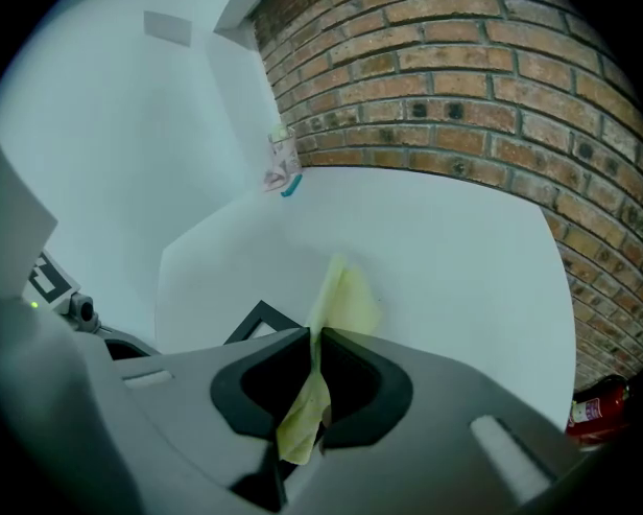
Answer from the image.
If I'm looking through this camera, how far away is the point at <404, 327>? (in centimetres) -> 11.5 centimetres
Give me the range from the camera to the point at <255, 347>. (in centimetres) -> 7.4 centimetres
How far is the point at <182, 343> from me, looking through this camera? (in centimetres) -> 14.0 centimetres
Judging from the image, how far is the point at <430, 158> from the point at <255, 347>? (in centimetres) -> 45.7 centimetres
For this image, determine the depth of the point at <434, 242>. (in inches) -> 6.6 inches
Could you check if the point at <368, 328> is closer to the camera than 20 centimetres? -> yes
